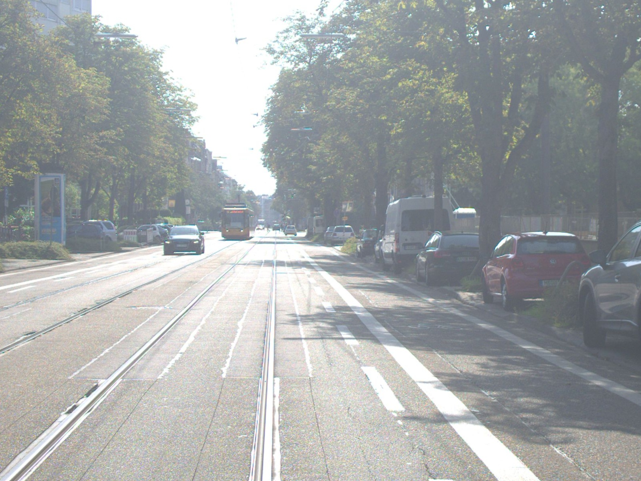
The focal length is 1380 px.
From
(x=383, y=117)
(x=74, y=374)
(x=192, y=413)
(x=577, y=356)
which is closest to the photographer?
(x=192, y=413)

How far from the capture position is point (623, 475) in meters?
8.56

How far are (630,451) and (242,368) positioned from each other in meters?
5.28

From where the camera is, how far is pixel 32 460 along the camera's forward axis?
8.75m

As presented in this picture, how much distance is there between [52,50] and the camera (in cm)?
5366

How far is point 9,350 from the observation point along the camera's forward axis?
1573cm

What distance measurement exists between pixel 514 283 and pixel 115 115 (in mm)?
48732

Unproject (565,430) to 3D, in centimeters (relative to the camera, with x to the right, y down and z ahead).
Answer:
(183, 141, 1036)

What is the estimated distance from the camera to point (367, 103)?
51.6 metres

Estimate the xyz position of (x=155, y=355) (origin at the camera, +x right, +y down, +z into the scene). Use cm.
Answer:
(-183, 127, 1528)

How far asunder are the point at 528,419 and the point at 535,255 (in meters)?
14.4

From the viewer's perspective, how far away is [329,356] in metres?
15.4

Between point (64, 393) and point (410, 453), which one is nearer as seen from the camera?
point (410, 453)

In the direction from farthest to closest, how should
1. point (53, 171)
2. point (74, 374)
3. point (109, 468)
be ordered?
1. point (53, 171)
2. point (74, 374)
3. point (109, 468)

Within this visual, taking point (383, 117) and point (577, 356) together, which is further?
point (383, 117)

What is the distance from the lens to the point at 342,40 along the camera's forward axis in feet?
194

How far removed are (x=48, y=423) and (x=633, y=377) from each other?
6755mm

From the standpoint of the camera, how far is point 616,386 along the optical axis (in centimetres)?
1344

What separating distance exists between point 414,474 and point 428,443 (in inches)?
46.0

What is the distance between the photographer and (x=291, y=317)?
836 inches

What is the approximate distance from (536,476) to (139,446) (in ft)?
8.69

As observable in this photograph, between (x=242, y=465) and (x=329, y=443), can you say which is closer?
(x=242, y=465)

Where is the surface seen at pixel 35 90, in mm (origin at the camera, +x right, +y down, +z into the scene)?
(-11052, -5780, 53247)
